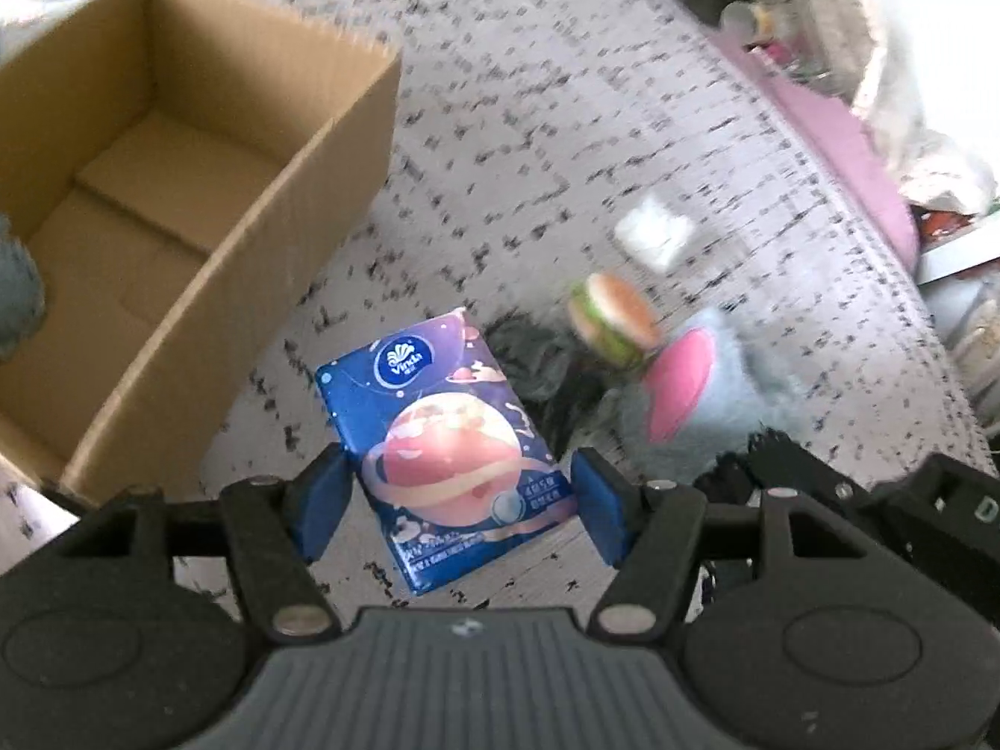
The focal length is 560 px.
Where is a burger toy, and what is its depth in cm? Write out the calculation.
Position in the image: (613, 316)
Opposite edges: (580, 283), (647, 358)
Span in pixels = sqrt((647 - 580)**2 + (358 - 283)**2) = 101 px
Actual span ~ 4.6 cm
Distance = focal length * actual span / span in pixels = 560 * 4.6 / 101 = 25.5 cm
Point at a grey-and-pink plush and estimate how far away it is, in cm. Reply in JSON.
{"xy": [710, 395], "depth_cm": 20.5}
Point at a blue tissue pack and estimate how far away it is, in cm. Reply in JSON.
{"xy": [449, 451], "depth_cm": 12.9}
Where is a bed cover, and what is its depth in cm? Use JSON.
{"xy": [583, 89], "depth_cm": 37.0}
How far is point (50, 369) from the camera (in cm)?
19.0
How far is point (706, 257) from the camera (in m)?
0.33
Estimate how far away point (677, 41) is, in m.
0.44
